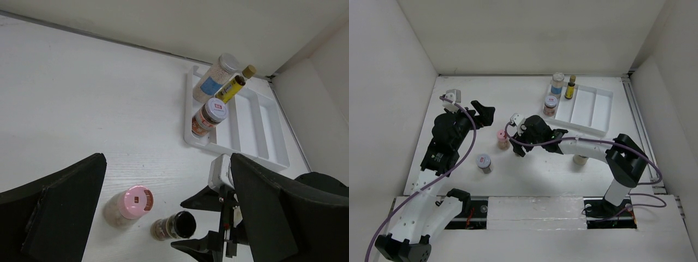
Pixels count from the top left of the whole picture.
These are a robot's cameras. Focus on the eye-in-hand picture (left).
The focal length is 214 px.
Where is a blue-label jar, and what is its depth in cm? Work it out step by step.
Pixel: (217, 76)
Edge pixels: (195, 98), (235, 58)
Size in pixels = √((235 − 195)² + (98 − 58)²) = 57 px
Physical size ≈ 15.3 cm
Depth = focal length × physical size ÷ size in pixels = 214 × 15.3 ÷ 57 = 57.4 cm
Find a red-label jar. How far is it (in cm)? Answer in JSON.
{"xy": [208, 115], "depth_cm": 50.5}
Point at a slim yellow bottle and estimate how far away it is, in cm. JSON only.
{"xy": [234, 87], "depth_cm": 60.4}
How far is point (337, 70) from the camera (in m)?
0.761
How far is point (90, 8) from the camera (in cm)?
51.1
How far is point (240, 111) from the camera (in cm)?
71.0
